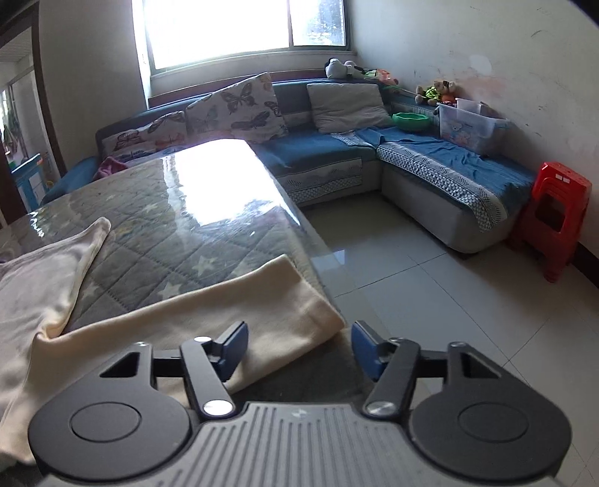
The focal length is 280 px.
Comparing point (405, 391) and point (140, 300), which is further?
point (140, 300)

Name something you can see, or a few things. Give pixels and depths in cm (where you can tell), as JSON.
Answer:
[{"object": "sleeve", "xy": [262, 307], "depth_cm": 18.6}, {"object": "red stool", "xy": [554, 217]}, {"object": "blue corner sofa", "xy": [431, 180], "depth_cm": 117.8}, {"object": "plastic box", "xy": [472, 126], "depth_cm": 126.6}]

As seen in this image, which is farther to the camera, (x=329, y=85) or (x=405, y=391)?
(x=329, y=85)

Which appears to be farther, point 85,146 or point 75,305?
point 85,146

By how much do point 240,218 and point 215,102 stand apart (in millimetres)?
1663

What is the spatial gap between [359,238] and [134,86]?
184.9 cm

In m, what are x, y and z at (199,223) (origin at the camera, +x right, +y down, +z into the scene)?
(-0.110, -0.040, 0.289)

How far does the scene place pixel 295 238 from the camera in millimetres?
253

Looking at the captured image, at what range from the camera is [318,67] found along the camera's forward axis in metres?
2.317

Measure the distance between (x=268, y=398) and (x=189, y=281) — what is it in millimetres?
121

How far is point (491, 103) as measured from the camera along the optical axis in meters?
1.260

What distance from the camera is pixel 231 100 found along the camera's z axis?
1.566m

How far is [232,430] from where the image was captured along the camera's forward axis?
4.5 centimetres

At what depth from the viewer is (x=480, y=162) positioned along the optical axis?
119.9 centimetres

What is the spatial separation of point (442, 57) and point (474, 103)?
584mm

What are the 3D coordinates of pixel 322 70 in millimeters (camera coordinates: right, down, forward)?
(211, -1701, 2076)

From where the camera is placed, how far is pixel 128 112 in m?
1.507

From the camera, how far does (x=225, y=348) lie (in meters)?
0.099
